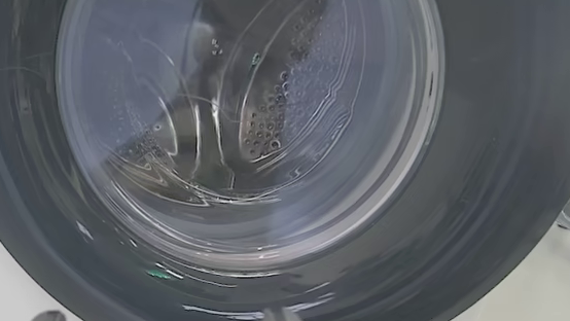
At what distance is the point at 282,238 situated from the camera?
0.479 m

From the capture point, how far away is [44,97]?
15.83 inches

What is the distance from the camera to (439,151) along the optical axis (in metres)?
0.446

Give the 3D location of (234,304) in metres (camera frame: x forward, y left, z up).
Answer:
(0.457, 0.044, -0.131)

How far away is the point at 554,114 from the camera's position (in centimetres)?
38.7

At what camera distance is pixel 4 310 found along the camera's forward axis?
1.549 feet

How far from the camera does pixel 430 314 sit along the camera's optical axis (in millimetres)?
413

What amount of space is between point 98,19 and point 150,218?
175mm

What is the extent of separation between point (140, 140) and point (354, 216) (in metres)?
0.203

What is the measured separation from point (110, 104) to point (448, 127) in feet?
0.906

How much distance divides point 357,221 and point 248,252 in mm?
100

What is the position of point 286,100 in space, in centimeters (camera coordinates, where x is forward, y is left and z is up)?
(48.0, 0.1, 5.2)

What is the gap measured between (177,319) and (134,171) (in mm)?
144

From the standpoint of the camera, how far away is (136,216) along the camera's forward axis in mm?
450

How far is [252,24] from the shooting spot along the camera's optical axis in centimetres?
45.8

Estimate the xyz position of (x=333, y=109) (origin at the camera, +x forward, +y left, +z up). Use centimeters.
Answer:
(48.6, -4.0, 4.3)

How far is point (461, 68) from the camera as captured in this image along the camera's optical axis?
0.431m

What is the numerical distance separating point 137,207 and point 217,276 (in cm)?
9.9
